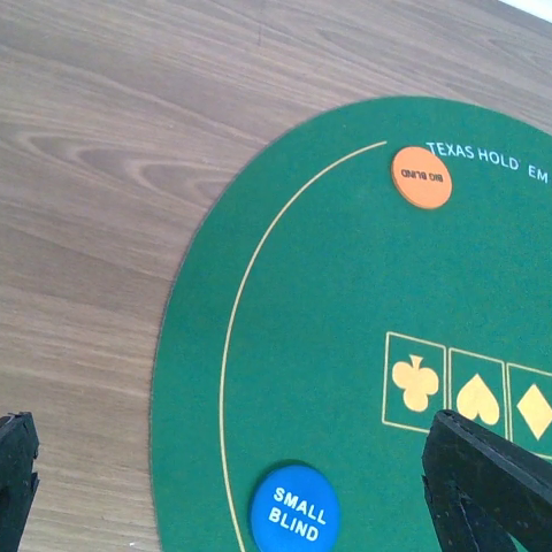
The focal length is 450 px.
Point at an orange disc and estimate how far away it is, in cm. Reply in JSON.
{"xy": [422, 177], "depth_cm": 32.3}
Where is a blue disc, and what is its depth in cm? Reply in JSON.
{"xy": [293, 512], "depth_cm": 22.6}
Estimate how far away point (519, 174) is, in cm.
35.6
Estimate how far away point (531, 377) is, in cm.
29.7
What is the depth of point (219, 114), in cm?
29.8
